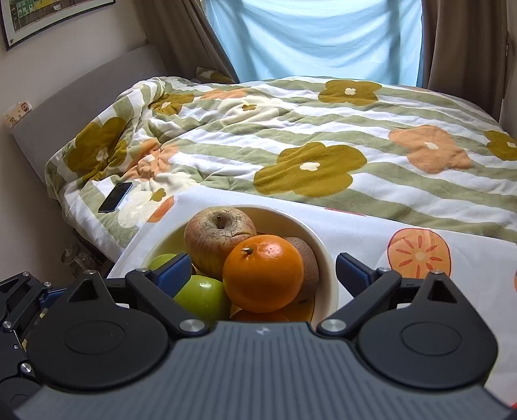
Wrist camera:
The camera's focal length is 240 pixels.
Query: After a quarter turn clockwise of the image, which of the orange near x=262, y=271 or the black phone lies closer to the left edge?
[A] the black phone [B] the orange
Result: [B] the orange
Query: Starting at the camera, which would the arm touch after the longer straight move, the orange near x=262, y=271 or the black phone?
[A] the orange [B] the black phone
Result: [B] the black phone
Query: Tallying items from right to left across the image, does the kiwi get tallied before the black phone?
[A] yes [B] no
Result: [A] yes
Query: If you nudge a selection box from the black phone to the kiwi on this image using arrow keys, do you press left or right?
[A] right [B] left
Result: [A] right
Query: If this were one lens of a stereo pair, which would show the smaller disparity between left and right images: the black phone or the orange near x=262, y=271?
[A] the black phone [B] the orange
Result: [A] the black phone
